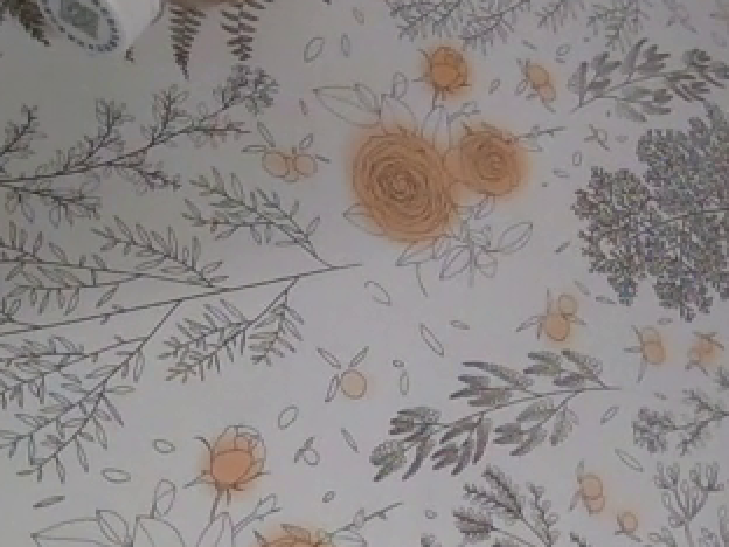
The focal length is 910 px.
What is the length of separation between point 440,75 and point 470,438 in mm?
139

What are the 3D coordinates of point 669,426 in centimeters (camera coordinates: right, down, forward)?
(11.9, 6.0, 34.8)

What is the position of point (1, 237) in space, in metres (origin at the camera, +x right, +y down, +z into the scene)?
(-0.102, -0.010, 0.259)

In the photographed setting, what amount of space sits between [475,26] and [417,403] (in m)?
0.160

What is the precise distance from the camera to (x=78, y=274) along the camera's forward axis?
0.869ft

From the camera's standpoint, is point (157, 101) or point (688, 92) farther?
point (688, 92)

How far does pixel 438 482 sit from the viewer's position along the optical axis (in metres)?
0.295

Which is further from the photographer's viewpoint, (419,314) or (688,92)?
(688,92)

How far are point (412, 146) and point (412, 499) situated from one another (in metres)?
0.128

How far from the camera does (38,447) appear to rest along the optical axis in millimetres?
244

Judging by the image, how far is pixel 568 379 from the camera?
333 mm

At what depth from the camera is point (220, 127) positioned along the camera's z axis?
0.303m

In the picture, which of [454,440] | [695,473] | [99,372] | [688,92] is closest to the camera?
[99,372]

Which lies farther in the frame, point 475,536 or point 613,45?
point 613,45

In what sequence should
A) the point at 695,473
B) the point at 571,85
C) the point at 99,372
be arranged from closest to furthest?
the point at 99,372 → the point at 695,473 → the point at 571,85

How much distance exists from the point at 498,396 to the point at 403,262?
2.27 inches

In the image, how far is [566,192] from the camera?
14.34 inches

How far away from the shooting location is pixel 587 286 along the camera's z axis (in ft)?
1.157

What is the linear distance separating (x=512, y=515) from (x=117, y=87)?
190 millimetres

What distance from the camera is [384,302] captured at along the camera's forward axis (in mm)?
309

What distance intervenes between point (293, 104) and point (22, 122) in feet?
0.295

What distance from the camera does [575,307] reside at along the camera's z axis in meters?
0.347

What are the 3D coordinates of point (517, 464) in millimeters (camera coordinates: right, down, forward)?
(53, 66, 311)
